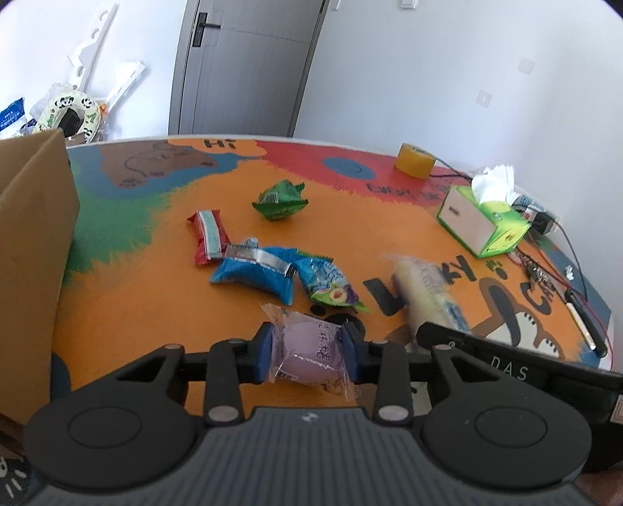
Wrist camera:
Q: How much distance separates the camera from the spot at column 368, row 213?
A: 352mm
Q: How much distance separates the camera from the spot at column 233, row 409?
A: 61mm
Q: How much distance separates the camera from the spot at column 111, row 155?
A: 331mm
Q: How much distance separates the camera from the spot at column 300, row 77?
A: 1662mm
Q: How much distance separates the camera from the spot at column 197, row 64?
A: 1339mm
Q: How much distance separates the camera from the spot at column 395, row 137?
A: 1080mm
